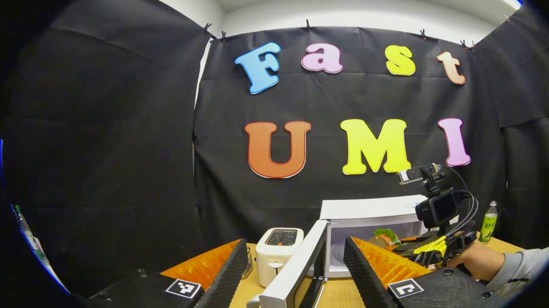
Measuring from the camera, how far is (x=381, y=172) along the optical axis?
0.754 m

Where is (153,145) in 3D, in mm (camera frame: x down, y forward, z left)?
(-40, 720, 517)

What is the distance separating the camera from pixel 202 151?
37.50 inches

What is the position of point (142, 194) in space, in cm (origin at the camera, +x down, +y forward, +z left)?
(17.7, 64.7, 54.0)

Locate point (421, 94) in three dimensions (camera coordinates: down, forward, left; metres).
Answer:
(-0.349, 0.736, -0.719)

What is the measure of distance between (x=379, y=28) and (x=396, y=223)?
1.240 metres

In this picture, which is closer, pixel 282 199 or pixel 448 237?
pixel 448 237

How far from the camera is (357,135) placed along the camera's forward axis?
0.801 meters

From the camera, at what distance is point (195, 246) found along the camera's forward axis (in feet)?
2.690

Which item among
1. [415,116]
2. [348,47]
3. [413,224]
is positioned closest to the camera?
[413,224]

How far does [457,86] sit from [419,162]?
0.593 metres

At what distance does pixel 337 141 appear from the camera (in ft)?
2.692

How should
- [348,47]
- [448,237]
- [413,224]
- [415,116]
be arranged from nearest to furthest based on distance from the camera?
[448,237], [413,224], [415,116], [348,47]

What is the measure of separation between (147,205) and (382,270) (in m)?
0.838

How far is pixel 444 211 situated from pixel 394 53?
3.341ft

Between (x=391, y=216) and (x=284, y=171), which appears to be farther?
(x=284, y=171)

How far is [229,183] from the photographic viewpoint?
905 mm

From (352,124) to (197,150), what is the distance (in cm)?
76.8

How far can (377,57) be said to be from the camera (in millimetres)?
818

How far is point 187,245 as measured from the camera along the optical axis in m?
0.785

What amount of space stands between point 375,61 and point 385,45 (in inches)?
6.59

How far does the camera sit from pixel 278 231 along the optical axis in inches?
22.00

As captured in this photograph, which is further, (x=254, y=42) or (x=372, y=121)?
(x=254, y=42)
